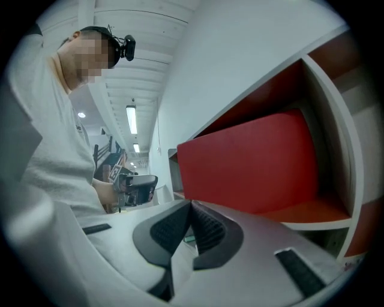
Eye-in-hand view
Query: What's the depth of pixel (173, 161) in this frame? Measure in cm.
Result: 54.8
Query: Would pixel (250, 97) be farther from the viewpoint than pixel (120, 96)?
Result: nope
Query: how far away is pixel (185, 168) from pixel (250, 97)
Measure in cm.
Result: 18.4
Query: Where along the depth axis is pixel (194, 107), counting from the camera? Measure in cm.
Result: 51.5
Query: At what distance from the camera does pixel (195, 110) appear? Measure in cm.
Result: 51.3
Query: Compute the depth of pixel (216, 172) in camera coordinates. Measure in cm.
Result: 15.7
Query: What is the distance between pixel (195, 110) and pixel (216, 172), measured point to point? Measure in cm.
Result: 46.3
